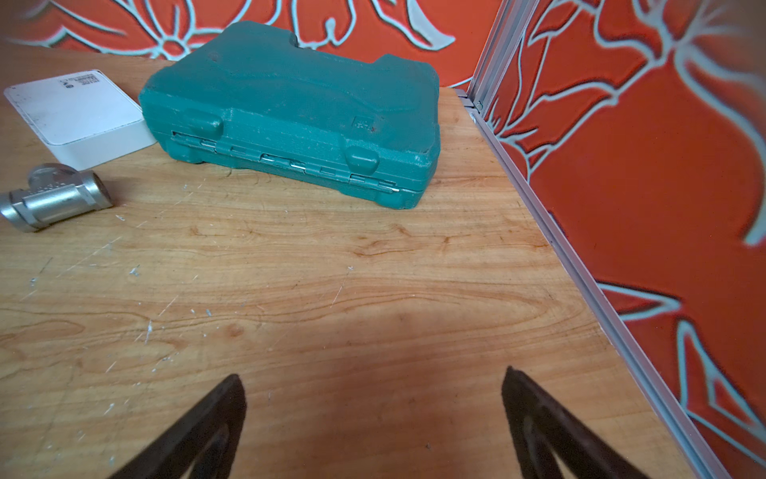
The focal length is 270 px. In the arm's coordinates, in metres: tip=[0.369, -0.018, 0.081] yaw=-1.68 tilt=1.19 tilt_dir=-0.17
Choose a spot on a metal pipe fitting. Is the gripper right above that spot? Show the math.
Metal pipe fitting: at (65, 193)
Going straight down, the gripper lands at: (357, 420)
Offset right in the image: about -0.202 m
Offset up in the image: about 0.109 m
Image right, in the arm's axes = (cos(yaw), sin(yaw)) = (cos(-1.68), sin(-1.68)) = (-0.109, -0.994)
Image up, in the arm's axes = (-sin(yaw), cos(yaw)) = (0.994, -0.109)
Move = offset right * image right + offset up * image up = -0.202 * (-0.109, -0.994) + 0.109 * (0.994, -0.109) = (0.130, 0.189) m
Goal = tip + move = (0.369, -0.018) + (0.130, 0.189) = (0.499, 0.171) m
Distance to move = sqrt(0.130^2 + 0.189^2) = 0.229 m
Lined up (within 0.02 m)? 0.229 >= 0.02, so no
